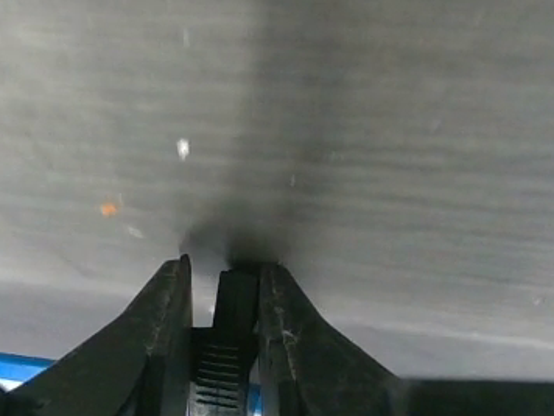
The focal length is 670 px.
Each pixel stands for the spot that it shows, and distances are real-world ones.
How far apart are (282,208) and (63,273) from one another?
6.9 cm

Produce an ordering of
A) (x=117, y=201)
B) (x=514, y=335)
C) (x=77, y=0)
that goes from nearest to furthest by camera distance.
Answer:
(x=77, y=0) → (x=117, y=201) → (x=514, y=335)

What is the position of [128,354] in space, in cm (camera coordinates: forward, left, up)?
(8.8, 2.0, -1.9)

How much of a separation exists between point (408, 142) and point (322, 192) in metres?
0.02

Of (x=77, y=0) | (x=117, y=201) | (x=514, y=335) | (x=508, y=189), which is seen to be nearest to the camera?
(x=77, y=0)

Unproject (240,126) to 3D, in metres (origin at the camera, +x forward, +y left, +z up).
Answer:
(0.112, 0.006, 0.014)

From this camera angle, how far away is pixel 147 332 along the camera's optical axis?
0.318 feet

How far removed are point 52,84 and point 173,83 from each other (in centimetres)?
2.2

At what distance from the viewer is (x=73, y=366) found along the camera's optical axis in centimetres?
8.4

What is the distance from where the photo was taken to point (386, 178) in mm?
118

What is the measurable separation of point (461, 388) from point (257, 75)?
0.07 metres

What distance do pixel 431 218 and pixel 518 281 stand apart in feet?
0.09

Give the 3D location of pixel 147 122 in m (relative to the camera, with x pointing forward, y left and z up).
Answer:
(0.115, 0.023, 0.015)

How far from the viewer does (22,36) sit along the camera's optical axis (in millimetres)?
102

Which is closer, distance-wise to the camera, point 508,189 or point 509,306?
point 508,189

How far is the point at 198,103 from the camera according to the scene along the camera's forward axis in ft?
0.36

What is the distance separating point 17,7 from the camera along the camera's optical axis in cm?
9.7

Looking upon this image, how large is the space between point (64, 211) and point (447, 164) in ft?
0.26

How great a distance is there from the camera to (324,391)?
76 millimetres

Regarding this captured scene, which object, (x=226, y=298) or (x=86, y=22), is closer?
(x=86, y=22)

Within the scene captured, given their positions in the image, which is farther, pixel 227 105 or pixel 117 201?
pixel 117 201

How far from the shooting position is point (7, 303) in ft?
0.61

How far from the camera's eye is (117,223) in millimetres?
144
